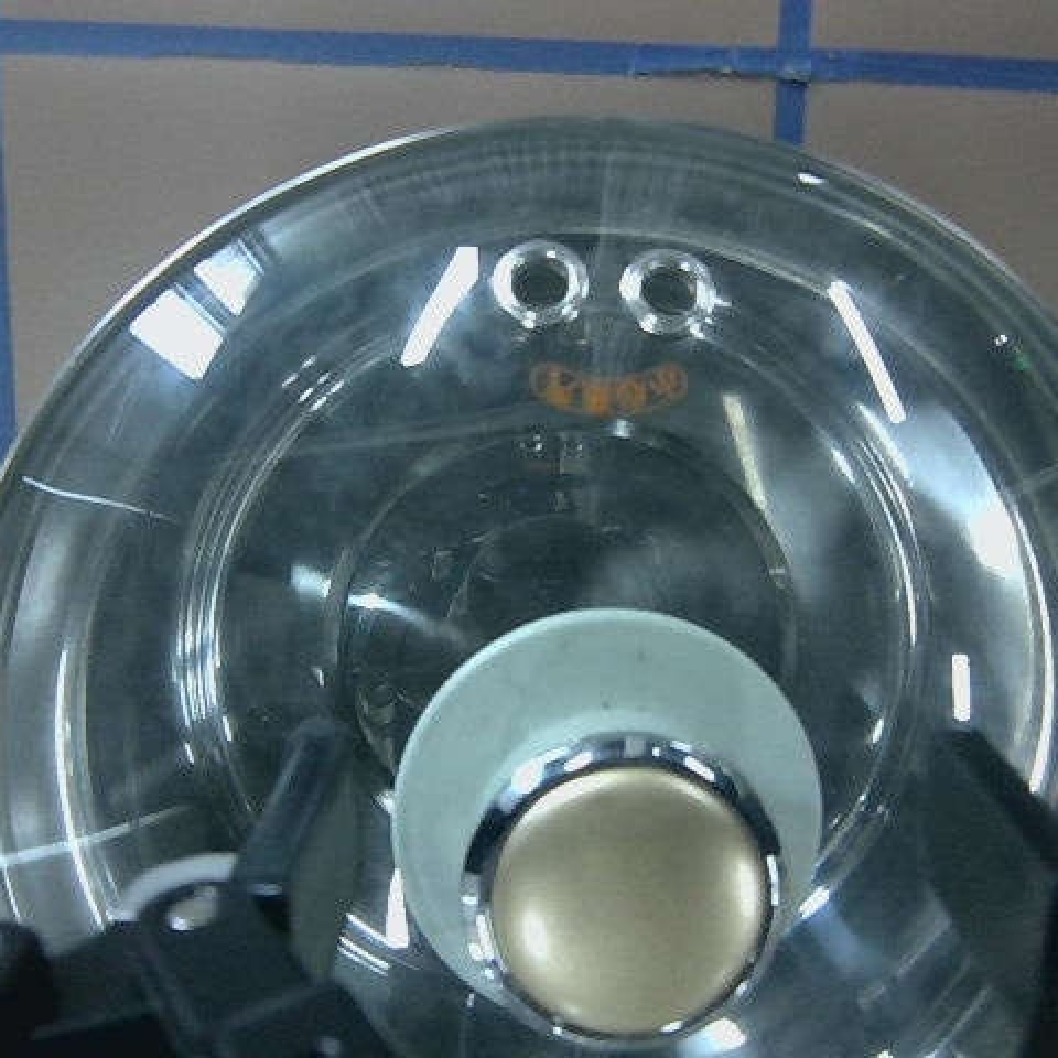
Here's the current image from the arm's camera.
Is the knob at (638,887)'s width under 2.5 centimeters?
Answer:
Nope.
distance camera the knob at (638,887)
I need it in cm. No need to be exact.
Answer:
14 centimeters.
